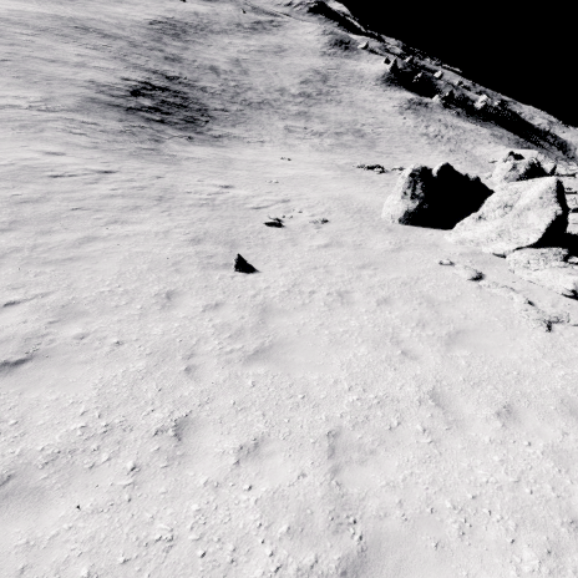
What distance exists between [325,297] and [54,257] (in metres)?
6.90

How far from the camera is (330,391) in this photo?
665cm

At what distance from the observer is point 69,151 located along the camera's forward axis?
64.7 feet

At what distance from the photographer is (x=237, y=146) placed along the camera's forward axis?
35.7 metres

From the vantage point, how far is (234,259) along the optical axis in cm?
1085

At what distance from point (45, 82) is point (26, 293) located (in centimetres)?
2968

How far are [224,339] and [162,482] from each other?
3.40m

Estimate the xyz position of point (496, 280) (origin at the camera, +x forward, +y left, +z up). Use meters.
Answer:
(11.68, -6.00, 0.19)

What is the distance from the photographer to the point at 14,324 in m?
7.41

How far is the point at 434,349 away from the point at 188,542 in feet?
19.4

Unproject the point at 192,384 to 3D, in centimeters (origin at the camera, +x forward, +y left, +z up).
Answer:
(654, 162, -162)

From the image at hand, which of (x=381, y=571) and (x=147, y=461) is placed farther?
(x=147, y=461)

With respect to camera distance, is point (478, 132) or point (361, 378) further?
point (478, 132)

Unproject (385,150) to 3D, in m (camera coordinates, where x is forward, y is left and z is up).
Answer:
(54.01, -12.56, 17.81)

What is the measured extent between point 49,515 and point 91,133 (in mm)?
24240

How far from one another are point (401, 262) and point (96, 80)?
1377 inches

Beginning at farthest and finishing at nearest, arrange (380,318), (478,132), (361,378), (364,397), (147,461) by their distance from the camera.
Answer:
(478,132) > (380,318) > (361,378) > (364,397) > (147,461)

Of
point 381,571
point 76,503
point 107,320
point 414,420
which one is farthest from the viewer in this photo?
point 107,320

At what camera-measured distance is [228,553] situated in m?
4.06

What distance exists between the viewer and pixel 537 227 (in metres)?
14.2

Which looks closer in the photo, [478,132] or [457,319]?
[457,319]

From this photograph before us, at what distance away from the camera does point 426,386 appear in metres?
6.98

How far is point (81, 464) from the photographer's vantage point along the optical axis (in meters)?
4.91
